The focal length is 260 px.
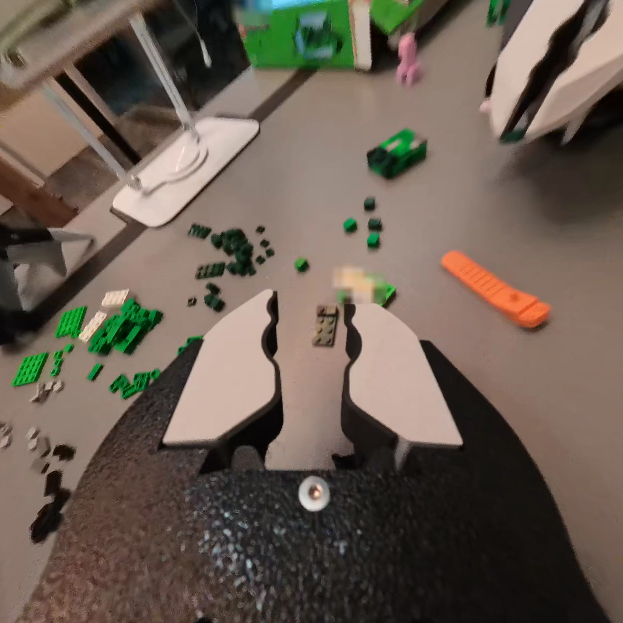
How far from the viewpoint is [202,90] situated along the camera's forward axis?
2512mm

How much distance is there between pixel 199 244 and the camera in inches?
11.89

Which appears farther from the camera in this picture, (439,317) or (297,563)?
(439,317)

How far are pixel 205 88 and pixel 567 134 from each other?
3312 mm

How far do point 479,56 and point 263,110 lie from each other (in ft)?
0.99

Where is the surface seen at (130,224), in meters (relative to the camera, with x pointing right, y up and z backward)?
(-0.257, 0.124, -0.372)

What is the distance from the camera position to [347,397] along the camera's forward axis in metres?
0.07

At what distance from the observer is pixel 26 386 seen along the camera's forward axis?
274 millimetres

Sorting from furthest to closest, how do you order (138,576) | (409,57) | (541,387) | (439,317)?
(409,57) → (439,317) → (541,387) → (138,576)

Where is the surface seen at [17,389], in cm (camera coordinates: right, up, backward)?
(-31.1, -8.2, -27.6)

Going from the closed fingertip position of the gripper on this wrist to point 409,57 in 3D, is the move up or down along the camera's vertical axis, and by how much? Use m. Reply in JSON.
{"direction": "up", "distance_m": 0.299}

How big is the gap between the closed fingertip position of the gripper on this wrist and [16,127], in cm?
388.9

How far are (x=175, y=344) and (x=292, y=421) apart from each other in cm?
13.7

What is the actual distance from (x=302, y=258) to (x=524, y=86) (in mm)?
172

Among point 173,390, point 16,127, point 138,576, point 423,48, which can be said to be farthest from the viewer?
point 16,127

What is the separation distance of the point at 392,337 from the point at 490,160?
242 mm

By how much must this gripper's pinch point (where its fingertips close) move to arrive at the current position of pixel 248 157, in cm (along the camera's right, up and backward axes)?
(-8.8, 20.6, -22.1)

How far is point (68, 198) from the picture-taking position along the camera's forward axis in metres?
2.27

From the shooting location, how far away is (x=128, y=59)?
9.202 feet

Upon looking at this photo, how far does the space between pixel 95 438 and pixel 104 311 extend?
14.0 cm

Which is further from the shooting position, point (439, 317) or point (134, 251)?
point (134, 251)

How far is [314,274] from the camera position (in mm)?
233

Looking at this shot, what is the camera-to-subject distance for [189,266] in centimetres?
28.9

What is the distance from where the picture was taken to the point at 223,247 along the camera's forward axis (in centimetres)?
27.2

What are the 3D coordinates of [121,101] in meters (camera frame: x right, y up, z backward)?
(-2.137, 2.356, -2.935)

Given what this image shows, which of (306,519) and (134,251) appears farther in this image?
(134,251)

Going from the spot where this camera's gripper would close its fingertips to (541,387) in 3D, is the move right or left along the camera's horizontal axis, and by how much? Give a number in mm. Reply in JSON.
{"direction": "right", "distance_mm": 129}
